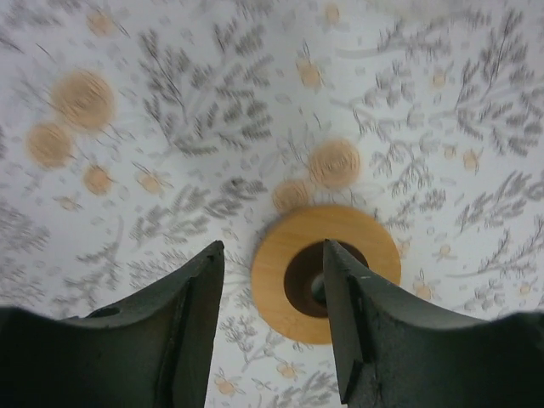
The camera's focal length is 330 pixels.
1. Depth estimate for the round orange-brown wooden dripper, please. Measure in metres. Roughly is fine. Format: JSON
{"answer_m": 0.25}
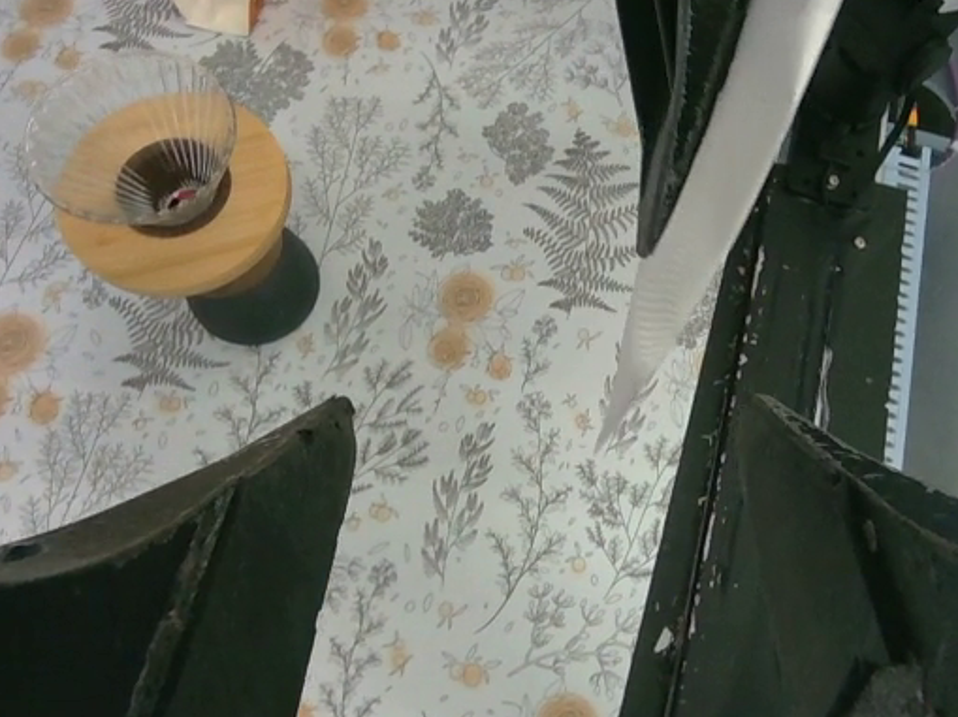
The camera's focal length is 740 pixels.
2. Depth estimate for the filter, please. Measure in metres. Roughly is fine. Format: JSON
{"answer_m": 0.39}
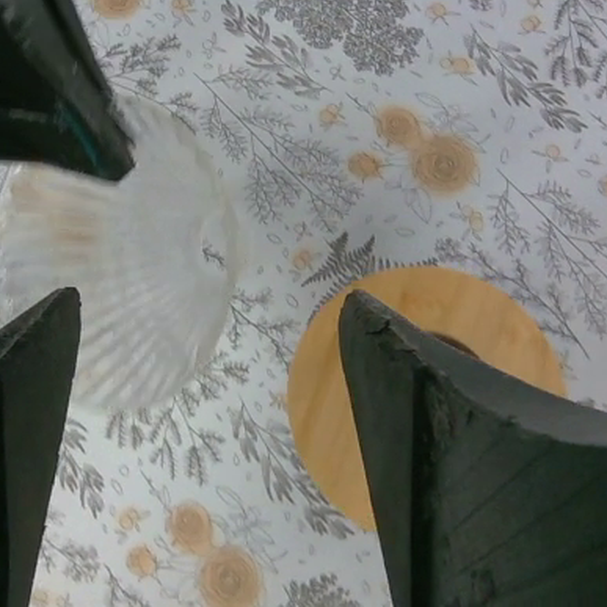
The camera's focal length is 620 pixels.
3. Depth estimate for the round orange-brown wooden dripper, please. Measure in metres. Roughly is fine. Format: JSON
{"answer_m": 0.27}
